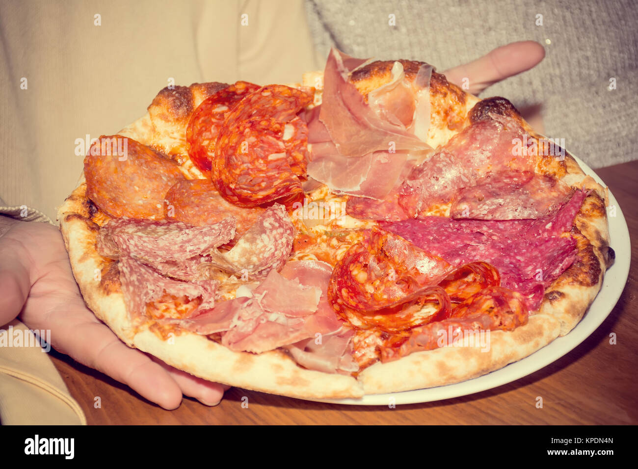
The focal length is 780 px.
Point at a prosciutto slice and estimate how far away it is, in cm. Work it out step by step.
Location: (275, 311)
Opposite edges: (189, 329), (325, 293)
Apparent span = √((325 - 189)² + (329 - 293)²) = 141 px
Real span ≈ 7.5 cm
Distance from the camera = focal length · real span / apparent span = 780 · 7.5 / 141 = 41.5 cm
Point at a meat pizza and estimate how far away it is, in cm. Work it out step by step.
Location: (337, 233)
Opposite edges: (62, 226), (605, 237)
Apparent span = √((605 - 62)² + (237 - 226)²) = 543 px
Real span ≈ 32.3 cm
Distance from the camera = focal length · real span / apparent span = 780 · 32.3 / 543 = 46.4 cm
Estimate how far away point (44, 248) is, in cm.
51.8
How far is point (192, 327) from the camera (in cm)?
41.2
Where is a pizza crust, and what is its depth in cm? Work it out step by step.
Location: (280, 363)
Opposite edges: (73, 267), (601, 271)
Apparent span = √((601 - 73)² + (271 - 267)²) = 528 px
Real span ≈ 29.0 cm
Distance from the camera = focal length · real span / apparent span = 780 · 29.0 / 528 = 42.8 cm
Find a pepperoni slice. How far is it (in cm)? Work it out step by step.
Location: (462, 322)
Opposite edges: (379, 352), (524, 300)
Apparent span = √((524 - 379)² + (352 - 300)²) = 154 px
Real span ≈ 8.2 cm
Distance from the camera = focal length · real span / apparent span = 780 · 8.2 / 154 = 41.5 cm
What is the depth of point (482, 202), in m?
0.47
